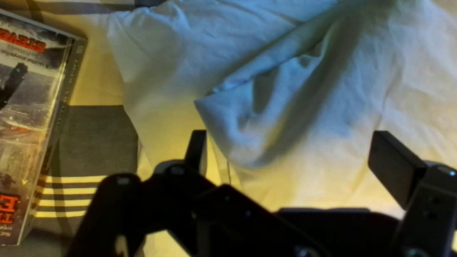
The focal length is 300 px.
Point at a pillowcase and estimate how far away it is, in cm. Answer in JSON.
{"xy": [408, 82], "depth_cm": 19.0}
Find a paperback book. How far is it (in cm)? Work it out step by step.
Location: (12, 125)
Endpoints: (24, 17), (24, 238)
Apparent size = 238 - 17 = 221 px
Actual size ≈ 17.2 cm
Depth = focal length × actual size / apparent size = 300 × 17.2 / 221 = 23.3 cm
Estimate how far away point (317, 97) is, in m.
0.178
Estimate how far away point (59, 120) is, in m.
0.239
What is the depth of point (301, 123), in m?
0.175
